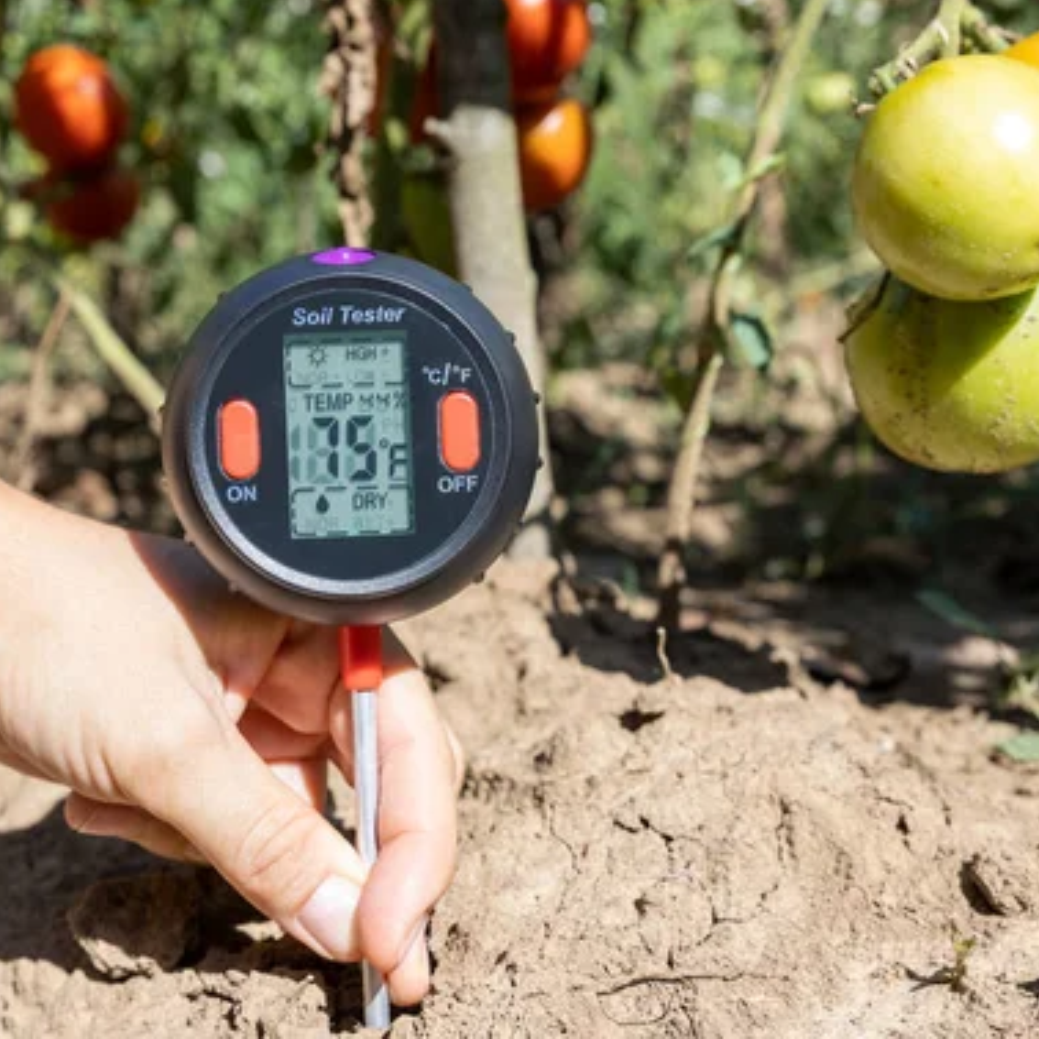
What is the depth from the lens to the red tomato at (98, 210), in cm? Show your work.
Edge pixels: (48, 206), (137, 206)
Physical size parallel to the image plane ≈ 3.4 cm
Size in pixels = 137 - 48 = 89 px
Focal length ≈ 2380 px
Distance from the camera = focal length * physical size / size in pixels = 2380 * 3.4 / 89 = 90.9 cm
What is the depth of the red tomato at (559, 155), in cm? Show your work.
Edge pixels: (552, 102), (559, 205)
Physical size parallel to the image plane ≈ 3.0 cm
Size in pixels = sqrt((559 - 552)^2 + (205 - 102)^2) = 103 px
Distance from the camera = focal length * physical size / size in pixels = 2380 * 3.0 / 103 = 69.3 cm
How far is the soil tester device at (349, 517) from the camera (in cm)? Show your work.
Edge pixels: (334, 248), (373, 858)
Physical size parallel to the image plane ≈ 11.6 cm
Size in pixels = sqrt((373 - 334)^2 + (858 - 248)^2) = 611 px
Distance from the camera = focal length * physical size / size in pixels = 2380 * 11.6 / 611 = 45.2 cm
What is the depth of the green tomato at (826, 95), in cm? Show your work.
Edge pixels: (803, 93), (855, 93)
Physical size parallel to the image plane ≈ 3.0 cm
Size in pixels = 855 - 803 = 52 px
Distance from the camera = focal length * physical size / size in pixels = 2380 * 3.0 / 52 = 137.3 cm
